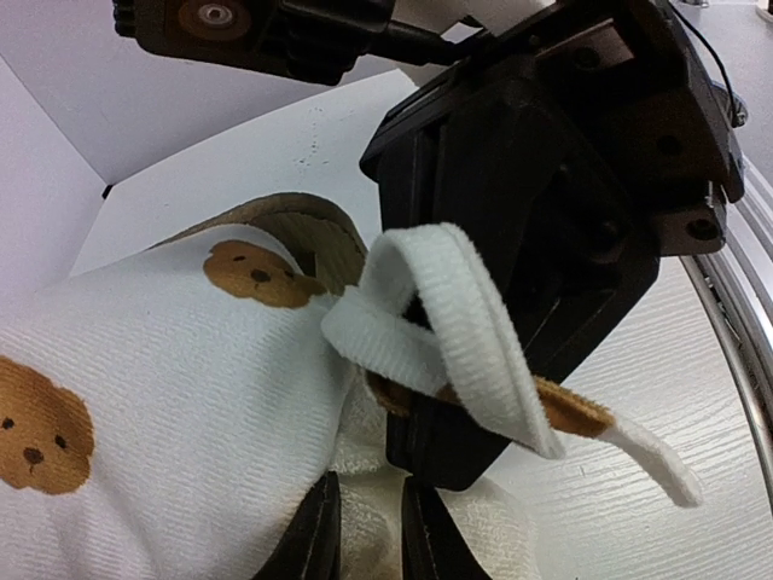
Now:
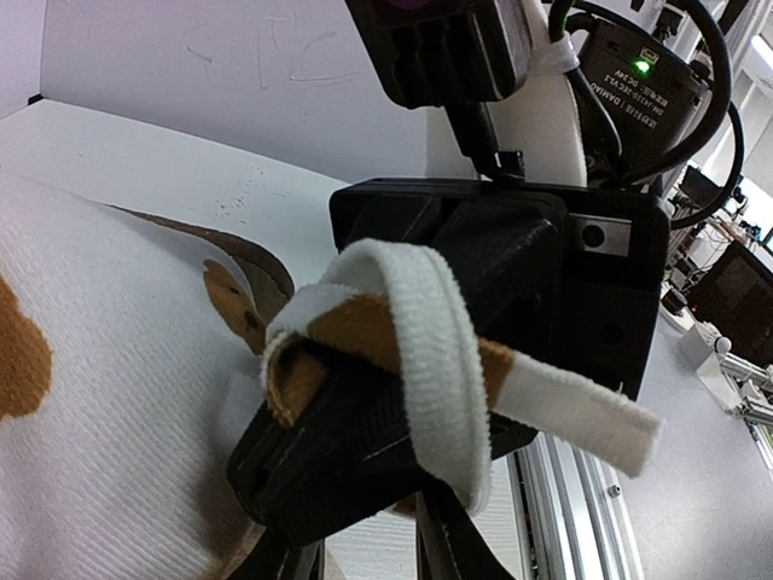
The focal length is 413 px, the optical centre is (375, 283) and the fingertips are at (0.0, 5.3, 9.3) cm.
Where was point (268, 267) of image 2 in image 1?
[295, 206]
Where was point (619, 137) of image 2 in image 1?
out of view
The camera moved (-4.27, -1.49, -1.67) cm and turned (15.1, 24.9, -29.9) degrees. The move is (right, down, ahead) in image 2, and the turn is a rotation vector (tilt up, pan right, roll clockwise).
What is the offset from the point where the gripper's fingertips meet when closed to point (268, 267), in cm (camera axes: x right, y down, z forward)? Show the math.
In image 1: (295, 206)
Lens distortion: small
Corrected for the turn = (295, 206) rotated by (-15.1, -24.9, 29.9) degrees = (123, 223)
Parallax in x = 123 - 268 = -145 px
Pixels from centre = 123 - 375 = -252 px
Depth = (focal length × move right - pixels from centre × move ahead) / parallax = (413 × (-4.27) - (-252) × (-1.67)) / (-145) = (-1763.51 - 420.84) / (-145) = -2184.35 / (-145) = 15.1 cm
Right of the camera = (x - centre x) × depth / focal length = (268 - 375) × 15.1 / 413 = -3.9 cm
Down from the camera = (y - centre y) × depth / focal length = (267 - 283) × 15.1 / 413 = -0.6 cm
Offset = (right, down, depth) - fingertips = (-3.9, -0.6, 15.1) - (0.0, 5.3, 9.3) = (-3.9, -5.9, 5.8) cm
Is that point where the fingertips would close? no
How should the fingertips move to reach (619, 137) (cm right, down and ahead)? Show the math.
In image 1: out of view, so can't triangulate
Estimated depth ≈ 12.6 cm
Right of the camera ≈ 8.9 cm
Down from the camera ≈ -5.4 cm
Offset = (right, down, depth) - fingertips = (8.9, -5.4, 12.6) - (0.0, 5.3, 9.3) = (8.9, -10.7, 3.3) cm
Is that point where the fingertips would close? no
